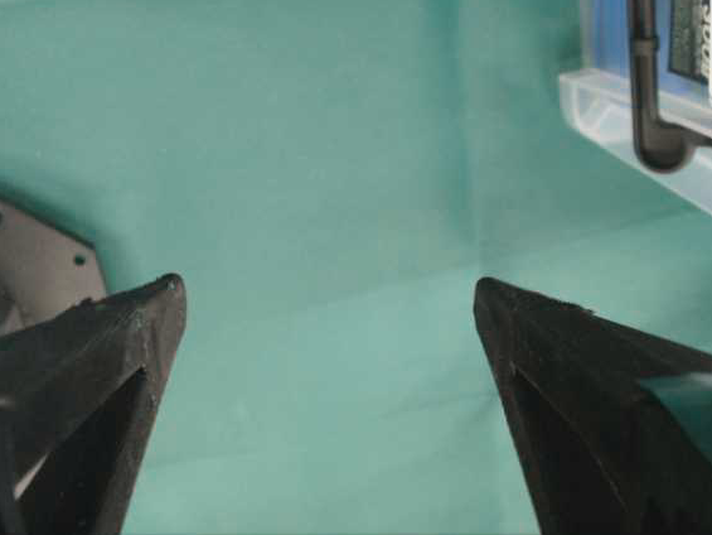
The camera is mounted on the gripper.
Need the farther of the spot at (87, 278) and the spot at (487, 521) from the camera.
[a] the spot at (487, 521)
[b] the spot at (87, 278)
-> [a] the spot at (487, 521)
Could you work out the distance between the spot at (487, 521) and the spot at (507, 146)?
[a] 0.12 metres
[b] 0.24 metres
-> [b] 0.24 metres
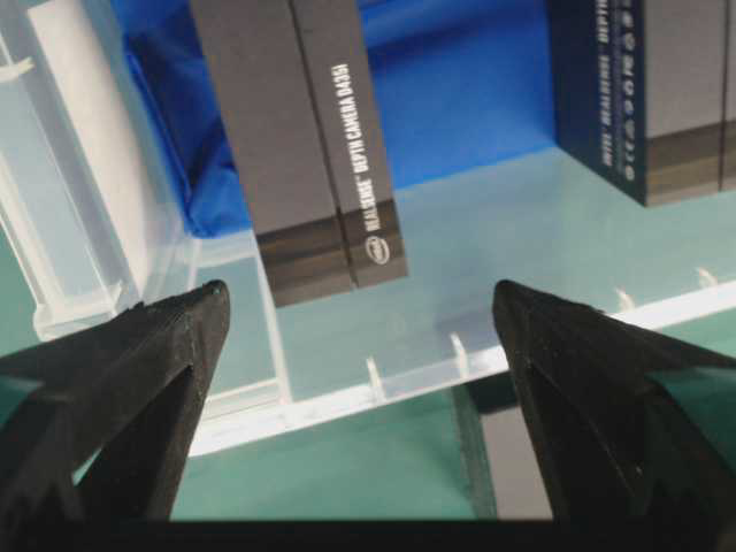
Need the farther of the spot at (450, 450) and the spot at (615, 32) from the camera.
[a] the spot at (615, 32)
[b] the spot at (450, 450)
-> [b] the spot at (450, 450)
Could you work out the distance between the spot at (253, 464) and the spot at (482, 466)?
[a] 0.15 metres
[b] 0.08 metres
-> [a] 0.15 metres
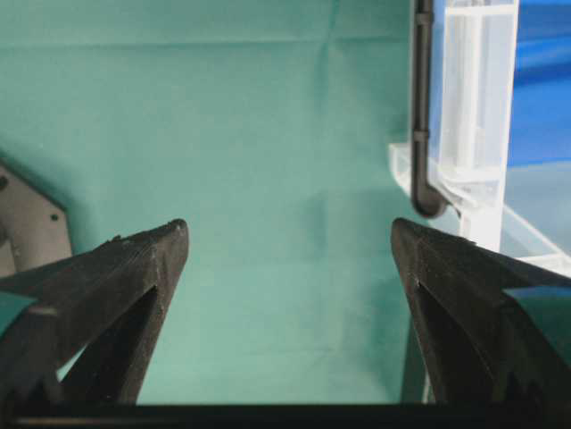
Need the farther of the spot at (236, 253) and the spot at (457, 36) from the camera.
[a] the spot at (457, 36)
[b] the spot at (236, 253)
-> [b] the spot at (236, 253)
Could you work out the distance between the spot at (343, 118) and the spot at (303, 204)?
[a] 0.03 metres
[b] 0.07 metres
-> [b] 0.07 metres
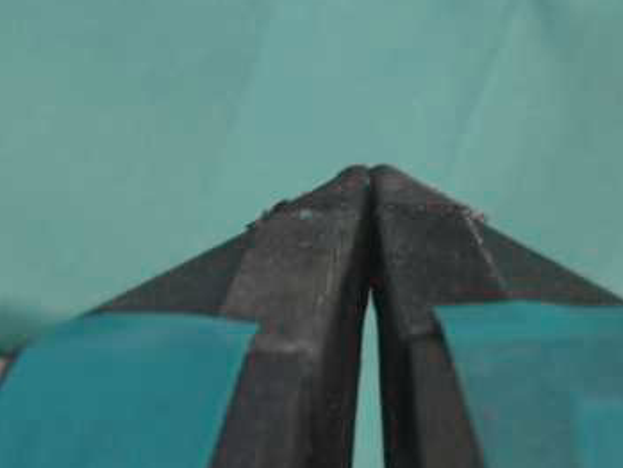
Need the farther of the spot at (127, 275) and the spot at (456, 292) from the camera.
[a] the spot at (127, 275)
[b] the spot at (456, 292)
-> [a] the spot at (127, 275)
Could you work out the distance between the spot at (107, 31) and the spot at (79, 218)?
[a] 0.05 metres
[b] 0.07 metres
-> [b] 0.07 metres
